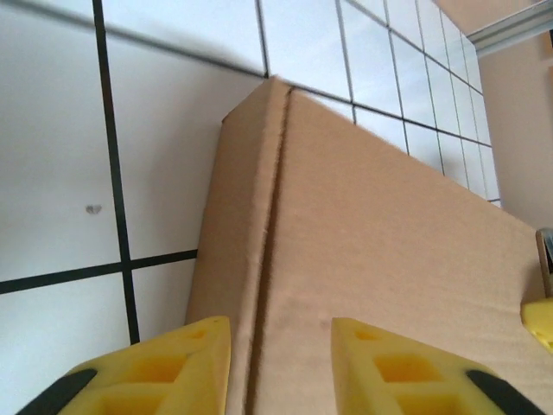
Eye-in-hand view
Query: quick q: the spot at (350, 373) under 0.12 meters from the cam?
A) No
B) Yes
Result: B)
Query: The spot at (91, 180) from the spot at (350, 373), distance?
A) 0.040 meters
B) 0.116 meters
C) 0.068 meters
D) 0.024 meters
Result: B)
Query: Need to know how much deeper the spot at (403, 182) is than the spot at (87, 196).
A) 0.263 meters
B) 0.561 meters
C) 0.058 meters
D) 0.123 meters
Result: C)
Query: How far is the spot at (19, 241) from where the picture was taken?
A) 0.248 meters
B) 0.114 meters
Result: B)
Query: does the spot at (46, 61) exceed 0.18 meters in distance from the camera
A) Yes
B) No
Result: B)
